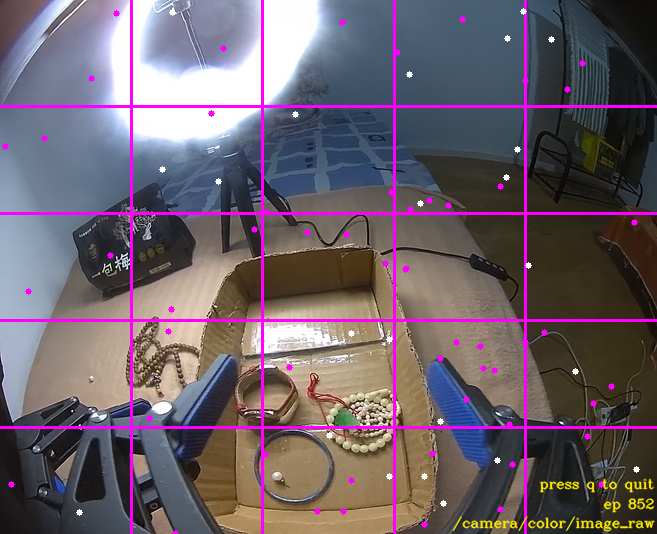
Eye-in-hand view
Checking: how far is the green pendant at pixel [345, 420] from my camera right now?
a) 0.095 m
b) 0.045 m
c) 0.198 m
c
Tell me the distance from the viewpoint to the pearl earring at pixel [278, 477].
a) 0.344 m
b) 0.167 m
b
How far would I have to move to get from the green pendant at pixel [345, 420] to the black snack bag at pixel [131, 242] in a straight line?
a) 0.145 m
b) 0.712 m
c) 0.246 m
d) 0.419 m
d
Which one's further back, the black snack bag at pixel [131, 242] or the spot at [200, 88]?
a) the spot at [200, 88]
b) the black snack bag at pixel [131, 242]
b
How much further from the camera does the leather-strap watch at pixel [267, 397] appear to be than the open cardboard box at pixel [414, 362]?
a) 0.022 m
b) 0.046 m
b
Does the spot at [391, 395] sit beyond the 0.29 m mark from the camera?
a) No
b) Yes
a
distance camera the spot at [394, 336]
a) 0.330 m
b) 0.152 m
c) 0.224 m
c
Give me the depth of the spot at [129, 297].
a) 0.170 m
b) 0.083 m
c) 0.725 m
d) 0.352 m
d
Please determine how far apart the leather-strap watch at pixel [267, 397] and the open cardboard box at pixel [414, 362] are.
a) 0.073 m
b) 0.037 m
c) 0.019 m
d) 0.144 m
d
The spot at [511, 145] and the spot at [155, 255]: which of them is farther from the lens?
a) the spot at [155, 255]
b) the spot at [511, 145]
b
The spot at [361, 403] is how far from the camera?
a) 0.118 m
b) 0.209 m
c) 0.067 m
b
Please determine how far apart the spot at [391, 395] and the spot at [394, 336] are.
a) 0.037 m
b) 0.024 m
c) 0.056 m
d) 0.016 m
c
